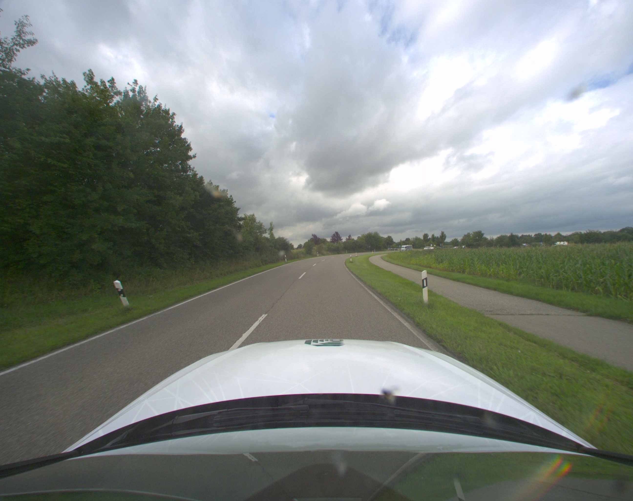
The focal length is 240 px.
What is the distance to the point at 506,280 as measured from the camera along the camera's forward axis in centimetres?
1168

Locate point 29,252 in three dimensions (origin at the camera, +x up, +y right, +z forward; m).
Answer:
(-0.13, -10.99, 8.92)

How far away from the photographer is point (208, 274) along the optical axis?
1492cm

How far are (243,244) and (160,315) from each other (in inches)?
792

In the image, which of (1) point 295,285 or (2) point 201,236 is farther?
(2) point 201,236

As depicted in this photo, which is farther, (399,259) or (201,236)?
(399,259)

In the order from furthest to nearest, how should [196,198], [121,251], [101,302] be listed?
[196,198], [121,251], [101,302]

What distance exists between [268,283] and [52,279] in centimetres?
857

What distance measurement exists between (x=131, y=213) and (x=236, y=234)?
45.3 feet

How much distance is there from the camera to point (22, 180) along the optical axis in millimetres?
8378

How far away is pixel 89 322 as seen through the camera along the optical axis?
584 centimetres

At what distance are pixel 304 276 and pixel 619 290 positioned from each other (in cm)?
1279

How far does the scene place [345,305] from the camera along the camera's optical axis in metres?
6.65

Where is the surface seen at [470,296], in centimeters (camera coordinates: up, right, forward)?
(-179, 571, 906)

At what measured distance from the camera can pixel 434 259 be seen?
2224 cm

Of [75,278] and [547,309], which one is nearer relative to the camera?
[547,309]

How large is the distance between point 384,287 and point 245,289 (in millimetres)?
5841

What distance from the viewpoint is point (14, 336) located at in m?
5.16

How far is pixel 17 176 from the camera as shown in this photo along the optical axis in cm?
827

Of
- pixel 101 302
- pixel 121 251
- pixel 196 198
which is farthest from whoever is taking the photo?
pixel 196 198

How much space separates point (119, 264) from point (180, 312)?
7360 mm

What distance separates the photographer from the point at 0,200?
839cm

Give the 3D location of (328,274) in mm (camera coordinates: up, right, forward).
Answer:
(-1715, 506, 16201)
